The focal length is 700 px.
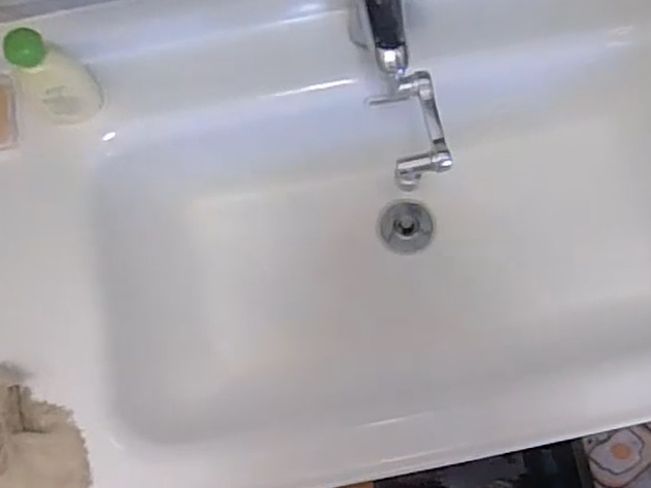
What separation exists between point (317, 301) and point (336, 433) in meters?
0.156

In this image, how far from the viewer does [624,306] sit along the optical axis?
2.467 ft

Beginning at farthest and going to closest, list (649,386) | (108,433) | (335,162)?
(335,162) > (649,386) > (108,433)

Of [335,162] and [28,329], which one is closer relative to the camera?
[28,329]

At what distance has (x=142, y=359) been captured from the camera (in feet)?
2.346

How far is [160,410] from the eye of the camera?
0.712 metres

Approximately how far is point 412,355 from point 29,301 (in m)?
0.419

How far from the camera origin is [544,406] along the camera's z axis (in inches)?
30.61

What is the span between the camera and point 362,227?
2.737 ft

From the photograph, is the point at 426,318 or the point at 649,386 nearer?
the point at 649,386

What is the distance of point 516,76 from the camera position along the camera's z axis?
78.2 centimetres

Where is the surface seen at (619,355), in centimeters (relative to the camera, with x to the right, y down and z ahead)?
(32.8, 12.5, 75.0)

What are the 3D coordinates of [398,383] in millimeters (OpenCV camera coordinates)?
(88, 167, 815)

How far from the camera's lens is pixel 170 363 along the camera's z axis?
73.7 centimetres

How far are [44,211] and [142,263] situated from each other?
0.107 metres

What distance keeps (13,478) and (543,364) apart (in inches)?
21.95

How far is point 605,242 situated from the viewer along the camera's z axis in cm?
76.6

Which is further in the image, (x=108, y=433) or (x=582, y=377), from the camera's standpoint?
(x=582, y=377)

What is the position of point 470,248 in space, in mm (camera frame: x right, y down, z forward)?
(175, 7, 825)

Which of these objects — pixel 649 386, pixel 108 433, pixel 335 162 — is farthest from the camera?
pixel 335 162

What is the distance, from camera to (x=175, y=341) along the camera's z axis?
75.0 centimetres

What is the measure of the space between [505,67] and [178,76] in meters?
0.355

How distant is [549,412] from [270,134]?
1.475 ft
